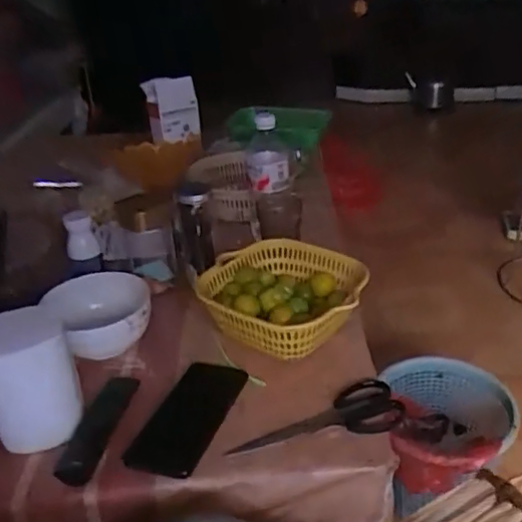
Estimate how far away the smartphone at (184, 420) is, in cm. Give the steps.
Edges: (223, 365), (151, 473)
True size across the view ≈ 14.7 cm
Apparent size = √((223 − 151)² + (473 − 365)²) = 130 px
Focal length ≈ 590 px
Distance = focal length × true size / apparent size = 590 × 14.7 / 130 = 66.7 cm
